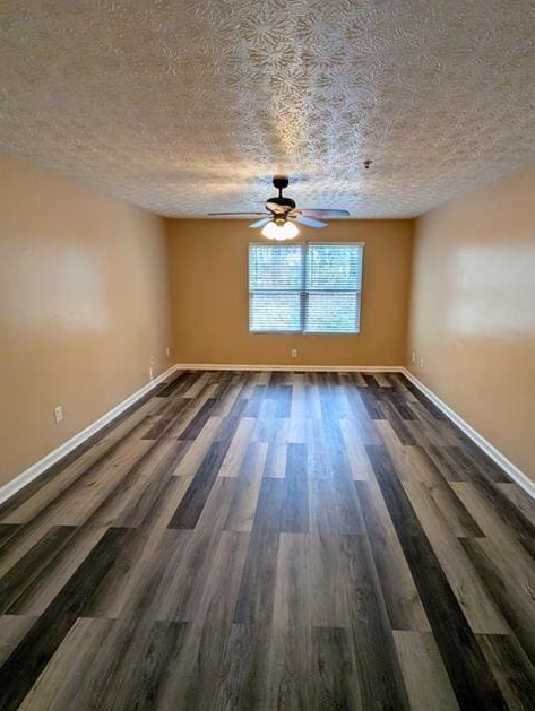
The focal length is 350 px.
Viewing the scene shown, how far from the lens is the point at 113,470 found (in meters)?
2.95

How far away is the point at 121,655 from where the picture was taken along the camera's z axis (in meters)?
1.51

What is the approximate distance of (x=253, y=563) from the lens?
77.2 inches

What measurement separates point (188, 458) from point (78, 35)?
9.06 ft

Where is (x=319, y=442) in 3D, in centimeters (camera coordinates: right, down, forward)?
(51, 83, 337)

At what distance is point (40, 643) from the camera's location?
1.57m

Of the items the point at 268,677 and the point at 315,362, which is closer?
the point at 268,677

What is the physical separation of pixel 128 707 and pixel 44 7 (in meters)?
2.41

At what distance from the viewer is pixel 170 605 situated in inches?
68.1

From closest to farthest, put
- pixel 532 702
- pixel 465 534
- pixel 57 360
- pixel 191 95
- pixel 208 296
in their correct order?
pixel 532 702 → pixel 191 95 → pixel 465 534 → pixel 57 360 → pixel 208 296

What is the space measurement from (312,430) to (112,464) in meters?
1.87

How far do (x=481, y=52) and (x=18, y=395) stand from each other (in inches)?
132

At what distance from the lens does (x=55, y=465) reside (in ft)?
9.98

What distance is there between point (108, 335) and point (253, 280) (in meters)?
2.45

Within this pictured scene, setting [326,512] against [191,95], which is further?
[326,512]

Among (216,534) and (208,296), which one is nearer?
(216,534)

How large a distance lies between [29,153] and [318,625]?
3.41m

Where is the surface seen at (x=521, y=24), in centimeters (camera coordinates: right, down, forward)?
(87, -113, 112)

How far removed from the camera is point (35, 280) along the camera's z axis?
9.28 feet

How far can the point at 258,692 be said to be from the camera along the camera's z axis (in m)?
1.35

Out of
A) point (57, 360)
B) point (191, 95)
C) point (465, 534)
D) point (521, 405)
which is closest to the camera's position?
point (191, 95)

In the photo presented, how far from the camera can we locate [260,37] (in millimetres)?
1246

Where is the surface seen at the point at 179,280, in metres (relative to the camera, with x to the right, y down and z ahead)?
(-1.40, -1.21, 5.68)
